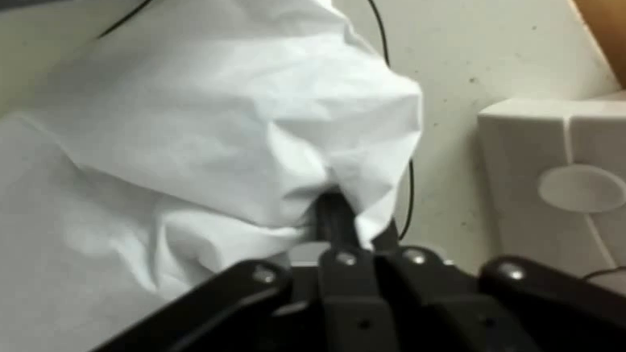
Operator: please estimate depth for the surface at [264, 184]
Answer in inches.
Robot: The depth is 6.4 in.
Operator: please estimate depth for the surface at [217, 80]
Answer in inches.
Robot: The depth is 6.6 in.
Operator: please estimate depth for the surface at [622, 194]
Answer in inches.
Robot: The depth is 7.1 in.
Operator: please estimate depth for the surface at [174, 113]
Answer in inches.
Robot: The depth is 6.8 in.
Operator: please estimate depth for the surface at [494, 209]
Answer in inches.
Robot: The depth is 9.0 in.
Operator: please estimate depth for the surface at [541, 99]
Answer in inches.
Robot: The depth is 8.6 in.
